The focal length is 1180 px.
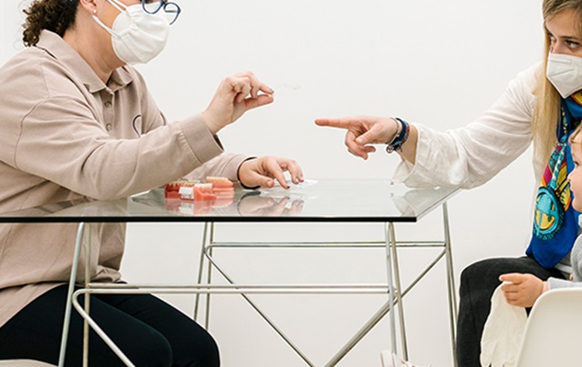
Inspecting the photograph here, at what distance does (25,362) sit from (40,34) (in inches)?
25.7

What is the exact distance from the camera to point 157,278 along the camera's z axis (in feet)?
10.7

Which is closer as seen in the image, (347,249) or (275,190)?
(275,190)

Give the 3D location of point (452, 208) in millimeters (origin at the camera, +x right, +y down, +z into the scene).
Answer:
(428, 65, 3109)

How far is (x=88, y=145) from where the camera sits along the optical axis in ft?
6.84

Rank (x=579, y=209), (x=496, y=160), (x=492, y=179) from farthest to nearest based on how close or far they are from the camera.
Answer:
(x=492, y=179), (x=496, y=160), (x=579, y=209)

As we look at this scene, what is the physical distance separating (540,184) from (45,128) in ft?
3.22

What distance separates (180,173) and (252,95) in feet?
0.61

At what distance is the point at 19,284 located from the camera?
7.23 feet

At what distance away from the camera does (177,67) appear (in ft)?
10.6

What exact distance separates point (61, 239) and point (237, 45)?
1121mm

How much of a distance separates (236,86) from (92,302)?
1.70 feet

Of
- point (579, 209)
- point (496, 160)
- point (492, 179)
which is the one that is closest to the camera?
point (579, 209)

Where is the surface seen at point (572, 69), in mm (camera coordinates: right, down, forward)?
(554, -226, 2311)

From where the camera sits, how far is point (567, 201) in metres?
2.30

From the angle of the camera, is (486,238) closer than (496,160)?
No

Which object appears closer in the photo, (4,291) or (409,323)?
(4,291)

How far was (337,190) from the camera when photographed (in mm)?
2216

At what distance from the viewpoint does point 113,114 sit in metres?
2.45

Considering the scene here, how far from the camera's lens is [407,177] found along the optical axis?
246cm

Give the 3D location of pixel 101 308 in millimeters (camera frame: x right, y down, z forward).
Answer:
(-347, 231, 2195)

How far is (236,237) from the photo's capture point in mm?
3207

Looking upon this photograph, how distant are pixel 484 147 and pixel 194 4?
1035mm
